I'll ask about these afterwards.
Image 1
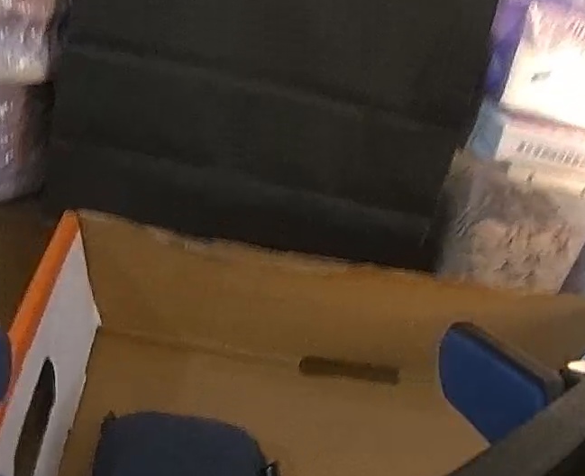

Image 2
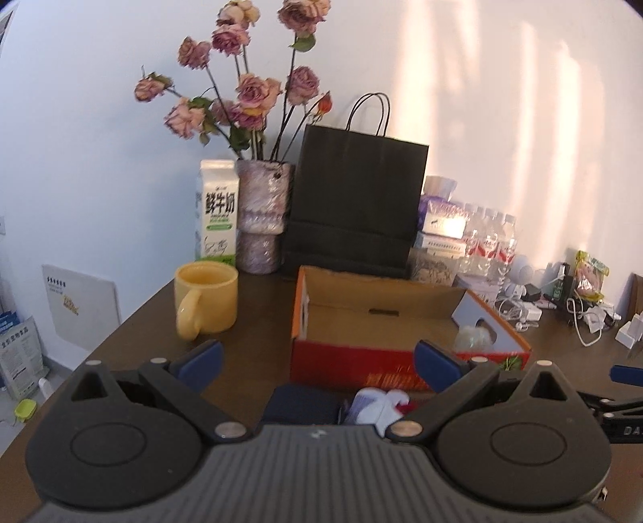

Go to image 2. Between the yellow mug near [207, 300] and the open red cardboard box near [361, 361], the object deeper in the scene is the yellow mug.
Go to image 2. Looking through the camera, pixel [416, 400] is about 33.0 centimeters away.
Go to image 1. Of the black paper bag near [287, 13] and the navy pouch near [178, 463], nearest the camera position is the navy pouch.
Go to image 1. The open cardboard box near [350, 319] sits 36.3 centimeters from the camera.
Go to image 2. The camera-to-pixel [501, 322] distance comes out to 41.6 centimeters.
